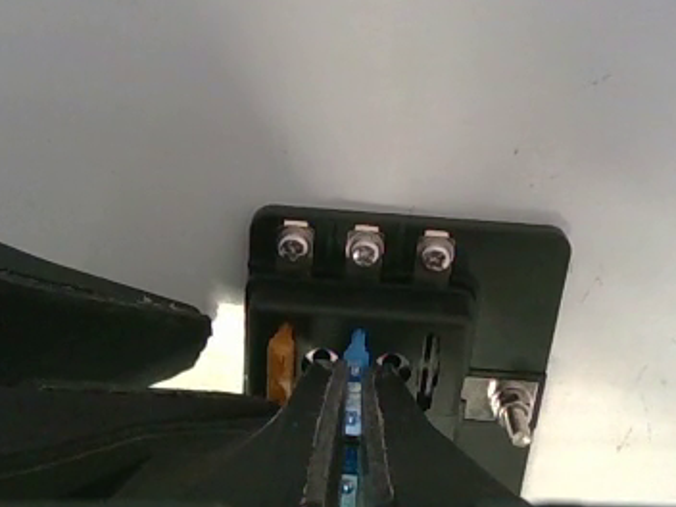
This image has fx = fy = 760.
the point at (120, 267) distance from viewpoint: 172 millimetres
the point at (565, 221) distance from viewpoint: 164 millimetres
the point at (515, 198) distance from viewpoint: 163 millimetres
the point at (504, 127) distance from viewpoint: 157 millimetres
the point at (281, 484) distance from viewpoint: 83 millimetres
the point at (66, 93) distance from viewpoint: 158 millimetres
